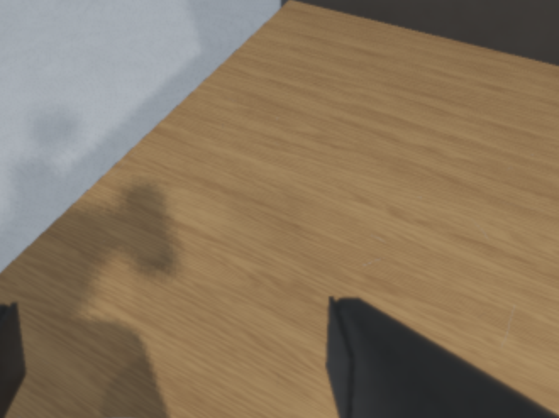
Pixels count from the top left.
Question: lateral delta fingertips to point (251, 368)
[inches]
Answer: right: 1.0 in

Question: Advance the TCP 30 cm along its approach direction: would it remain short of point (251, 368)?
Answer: nope

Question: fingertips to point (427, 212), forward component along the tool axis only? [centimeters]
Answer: 31.8 cm

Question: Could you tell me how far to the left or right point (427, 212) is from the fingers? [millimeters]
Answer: right: 162 mm

